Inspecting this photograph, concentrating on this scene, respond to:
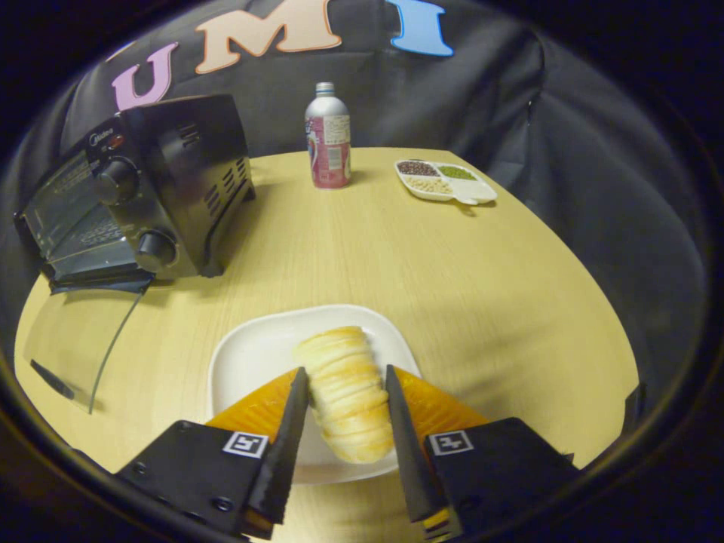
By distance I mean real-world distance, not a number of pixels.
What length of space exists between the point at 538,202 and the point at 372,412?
90.4cm

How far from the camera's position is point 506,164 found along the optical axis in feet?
2.155

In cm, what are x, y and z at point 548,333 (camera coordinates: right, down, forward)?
(17.7, 6.4, 17.7)

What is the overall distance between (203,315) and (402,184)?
34.4 centimetres

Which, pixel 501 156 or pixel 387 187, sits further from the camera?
pixel 501 156

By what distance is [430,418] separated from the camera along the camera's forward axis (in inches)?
3.29

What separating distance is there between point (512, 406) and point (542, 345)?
0.072 meters

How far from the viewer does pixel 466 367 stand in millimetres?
160

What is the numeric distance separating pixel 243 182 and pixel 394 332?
0.997 ft

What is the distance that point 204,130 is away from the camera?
0.541 feet

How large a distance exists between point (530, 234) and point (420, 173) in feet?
0.680

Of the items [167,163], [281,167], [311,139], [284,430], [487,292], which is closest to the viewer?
[284,430]

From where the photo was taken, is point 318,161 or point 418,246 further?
point 318,161

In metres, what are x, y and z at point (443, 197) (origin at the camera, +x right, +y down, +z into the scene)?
(0.115, -0.121, 0.324)

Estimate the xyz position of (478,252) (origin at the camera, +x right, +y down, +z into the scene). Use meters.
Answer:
(0.129, -0.025, 0.252)

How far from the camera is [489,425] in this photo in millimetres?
64

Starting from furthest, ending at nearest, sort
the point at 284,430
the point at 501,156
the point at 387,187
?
the point at 501,156
the point at 387,187
the point at 284,430

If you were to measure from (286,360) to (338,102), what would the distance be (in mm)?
378

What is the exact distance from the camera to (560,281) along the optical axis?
0.223 meters

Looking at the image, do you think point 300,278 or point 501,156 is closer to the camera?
point 300,278

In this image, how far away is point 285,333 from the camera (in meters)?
0.170

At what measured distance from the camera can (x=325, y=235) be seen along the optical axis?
265mm

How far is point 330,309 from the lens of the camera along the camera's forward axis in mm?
186
